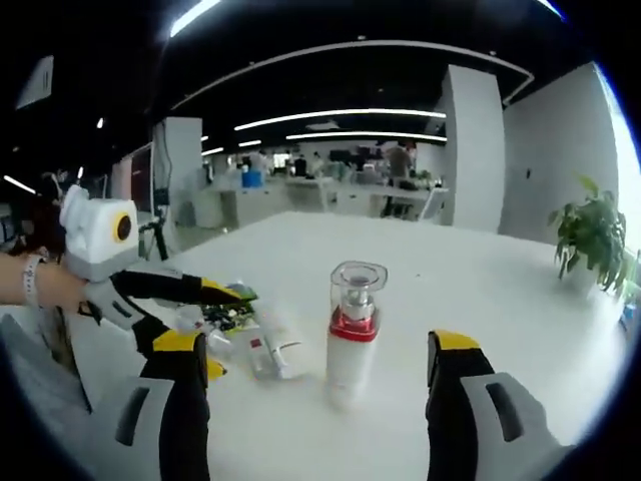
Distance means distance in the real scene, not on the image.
Prompt: The point at (419, 283) from the point at (152, 293), distance?
Response: 488mm

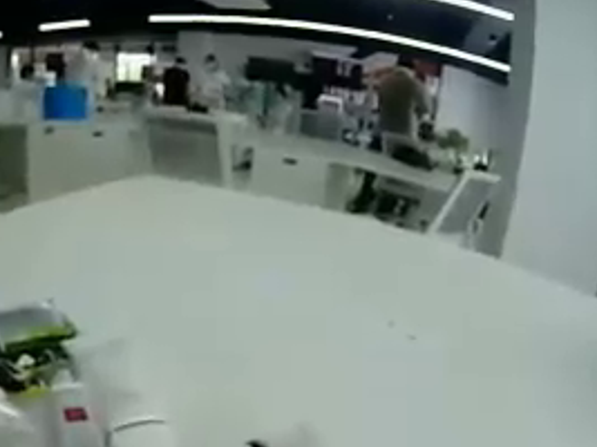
Prompt: The point at (334, 327) from the point at (130, 77), distance?
Response: 5193mm

